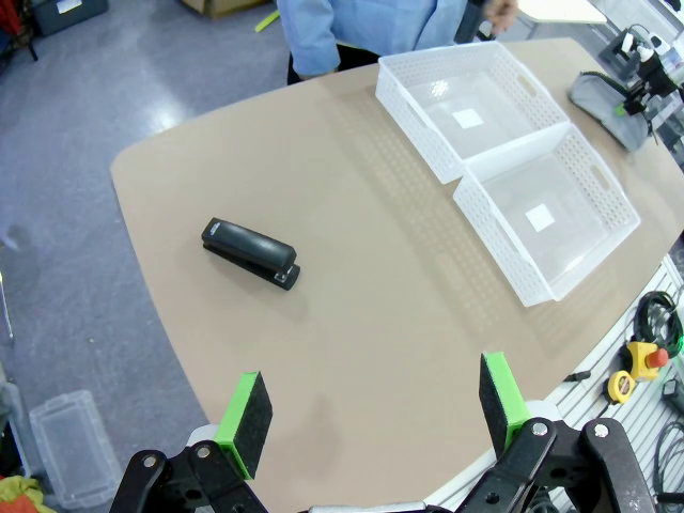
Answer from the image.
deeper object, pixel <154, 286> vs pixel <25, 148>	pixel <25, 148>
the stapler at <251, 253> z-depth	407mm
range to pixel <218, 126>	523mm
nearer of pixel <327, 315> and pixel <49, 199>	pixel <327, 315>
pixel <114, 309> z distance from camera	1276mm
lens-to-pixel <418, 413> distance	429mm
